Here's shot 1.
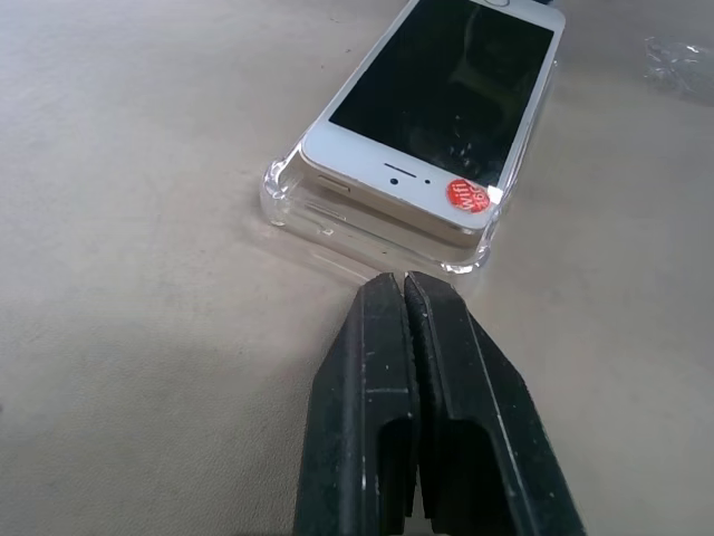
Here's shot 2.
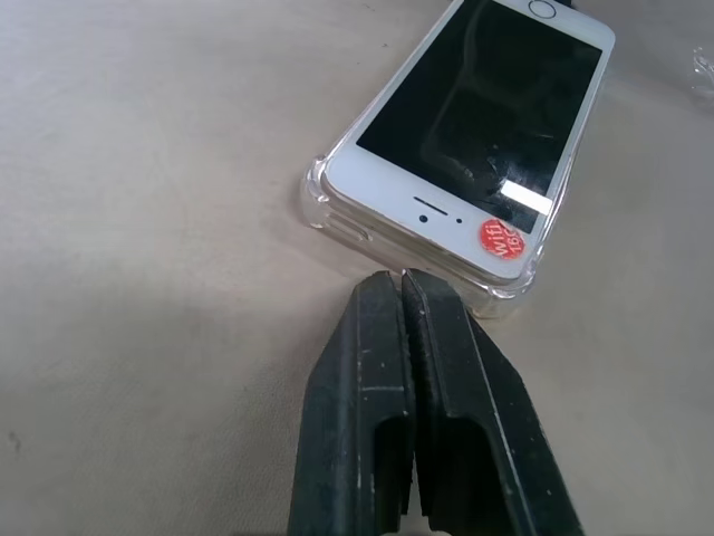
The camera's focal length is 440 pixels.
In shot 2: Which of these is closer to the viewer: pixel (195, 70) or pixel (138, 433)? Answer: pixel (138, 433)
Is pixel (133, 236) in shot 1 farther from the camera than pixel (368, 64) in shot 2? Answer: nope
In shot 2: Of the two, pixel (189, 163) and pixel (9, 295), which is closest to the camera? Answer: pixel (9, 295)
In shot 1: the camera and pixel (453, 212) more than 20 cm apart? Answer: nope
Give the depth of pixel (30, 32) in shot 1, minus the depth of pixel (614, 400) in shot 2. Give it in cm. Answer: 3.7 cm
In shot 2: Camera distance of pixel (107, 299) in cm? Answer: 9.2 cm
